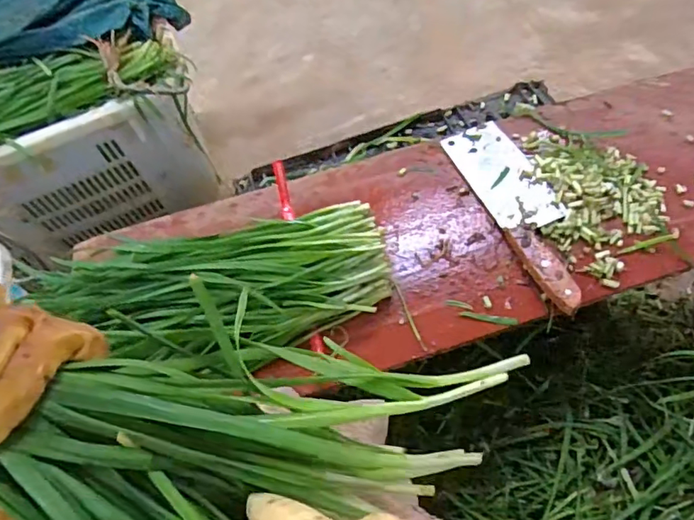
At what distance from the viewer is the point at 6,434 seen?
0.246 m

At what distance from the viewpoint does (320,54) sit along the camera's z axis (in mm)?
1383

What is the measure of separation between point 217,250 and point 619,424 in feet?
1.754

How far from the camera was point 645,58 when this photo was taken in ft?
4.145

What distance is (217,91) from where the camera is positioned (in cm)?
130.8

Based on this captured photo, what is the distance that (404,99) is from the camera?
1317mm

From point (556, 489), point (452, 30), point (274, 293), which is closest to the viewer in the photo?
point (274, 293)

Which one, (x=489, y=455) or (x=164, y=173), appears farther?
(x=164, y=173)

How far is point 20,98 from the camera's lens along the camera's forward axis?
809 millimetres

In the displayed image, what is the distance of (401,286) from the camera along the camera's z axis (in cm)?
58.4

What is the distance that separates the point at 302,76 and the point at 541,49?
0.615 m

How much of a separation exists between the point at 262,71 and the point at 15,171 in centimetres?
70.0

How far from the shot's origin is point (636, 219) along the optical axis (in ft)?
1.945

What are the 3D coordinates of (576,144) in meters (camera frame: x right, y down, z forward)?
(0.291, -0.147, 0.657)

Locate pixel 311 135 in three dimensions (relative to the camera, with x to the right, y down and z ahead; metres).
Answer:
(-0.081, -0.289, 1.252)

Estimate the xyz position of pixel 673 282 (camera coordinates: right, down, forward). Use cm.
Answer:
(61.3, 4.2, 96.1)

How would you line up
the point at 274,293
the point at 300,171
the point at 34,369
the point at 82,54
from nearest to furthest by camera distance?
the point at 34,369 → the point at 274,293 → the point at 300,171 → the point at 82,54

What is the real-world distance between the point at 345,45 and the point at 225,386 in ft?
4.213

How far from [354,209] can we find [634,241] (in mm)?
319

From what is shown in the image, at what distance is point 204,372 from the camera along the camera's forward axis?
28.7 centimetres

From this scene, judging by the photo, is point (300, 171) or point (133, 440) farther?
point (300, 171)

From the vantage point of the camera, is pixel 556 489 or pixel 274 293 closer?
pixel 274 293

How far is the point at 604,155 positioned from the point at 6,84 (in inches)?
33.23
